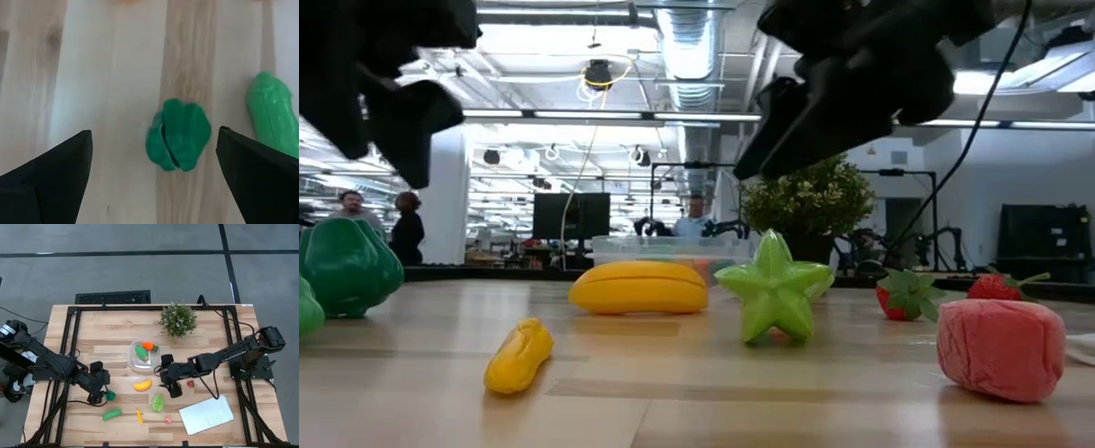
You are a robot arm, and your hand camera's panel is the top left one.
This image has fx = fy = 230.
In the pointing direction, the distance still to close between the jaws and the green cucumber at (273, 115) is 6.8 centimetres.
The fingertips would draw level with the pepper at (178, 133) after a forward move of 3.7 centimetres.
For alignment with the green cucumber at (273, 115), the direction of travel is right.
